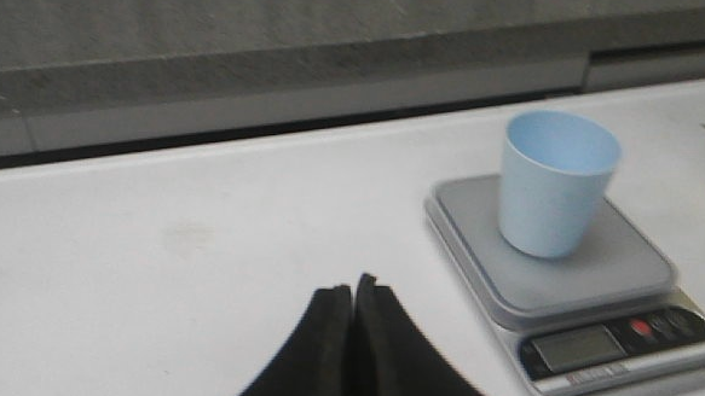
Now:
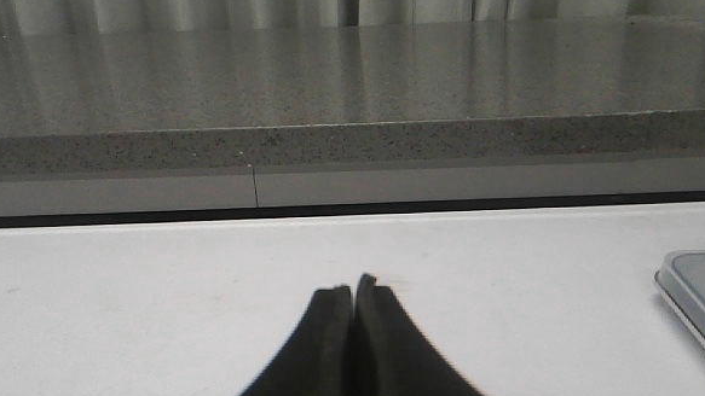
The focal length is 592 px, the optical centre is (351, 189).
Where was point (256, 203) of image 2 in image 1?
[34, 147]
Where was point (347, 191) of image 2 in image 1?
[136, 126]
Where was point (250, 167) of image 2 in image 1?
[17, 111]
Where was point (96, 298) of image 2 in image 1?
out of view
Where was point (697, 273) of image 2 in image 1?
[453, 201]
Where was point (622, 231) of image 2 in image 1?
[402, 148]
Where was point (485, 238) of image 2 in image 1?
[281, 168]
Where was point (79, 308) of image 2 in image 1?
out of view
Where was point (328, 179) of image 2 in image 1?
[112, 116]
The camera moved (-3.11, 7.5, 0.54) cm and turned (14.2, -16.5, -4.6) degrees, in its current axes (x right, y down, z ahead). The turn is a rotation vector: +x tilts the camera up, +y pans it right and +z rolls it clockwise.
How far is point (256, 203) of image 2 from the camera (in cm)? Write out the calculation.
Match in image 1: (34, 147)
Lens distortion: small
Corrected for the turn = (34, 147) rotated by (-14.2, 16.5, 4.6) degrees = (226, 276)
Disparity in y = 276 - 203 = 73 px
Pixels from centre = 276 - 189 = 87 px
Depth = (focal length · move down - pixels from centre · move ahead) / disparity = (592 · 7.5 - 87 · 0.54) / 73 = (4440 - 46.98) / 73 = 4393.02 / 73 = 60.2 cm
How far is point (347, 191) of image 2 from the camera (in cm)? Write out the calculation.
Match in image 1: (136, 126)
Lens distortion: small
Corrected for the turn = (136, 126) rotated by (-14.2, 16.5, 4.6) degrees = (315, 264)
Disparity in y = 264 - 191 = 73 px
Pixels from centre = 264 - 189 = 75 px
Depth = (focal length · move down - pixels from centre · move ahead) / disparity = (592 · 7.5 - 75 · 0.54) / 73 = (4440 - 40.5) / 73 = 4399.5 / 73 = 60.3 cm
